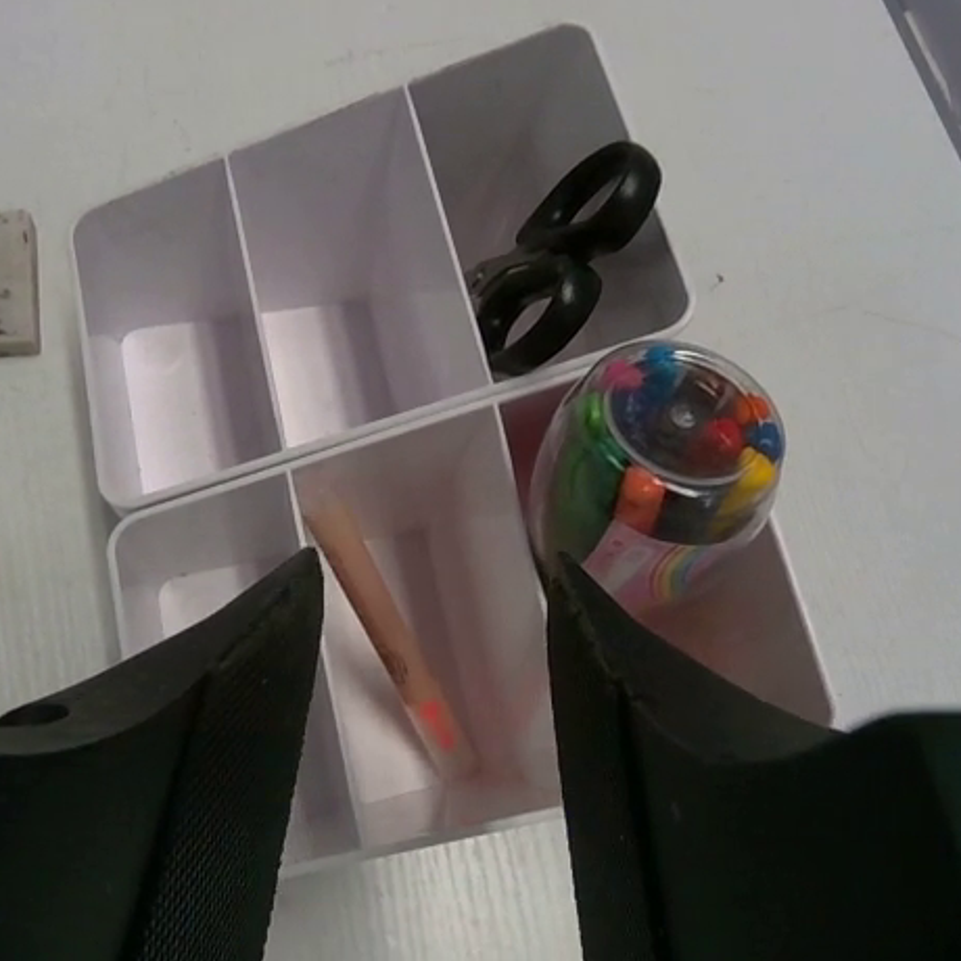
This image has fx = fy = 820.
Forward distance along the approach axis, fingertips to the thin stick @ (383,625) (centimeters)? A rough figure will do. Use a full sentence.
Along the gripper's pointing direction, the thin stick @ (383,625) lies ahead of the fingertips by 3 cm.
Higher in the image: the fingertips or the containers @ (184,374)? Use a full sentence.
In the image, the containers @ (184,374) appears higher than the fingertips.
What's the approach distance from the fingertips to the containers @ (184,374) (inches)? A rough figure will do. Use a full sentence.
To be level with the containers @ (184,374), the gripper must still advance 5 in.
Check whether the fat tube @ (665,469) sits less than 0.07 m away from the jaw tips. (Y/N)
Y.
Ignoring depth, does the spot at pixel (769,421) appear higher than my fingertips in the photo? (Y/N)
Y.
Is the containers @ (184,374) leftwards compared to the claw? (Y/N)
Y.
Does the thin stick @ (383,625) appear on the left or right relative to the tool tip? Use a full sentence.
In the photo, the thin stick @ (383,625) is found to the left of the gripper.
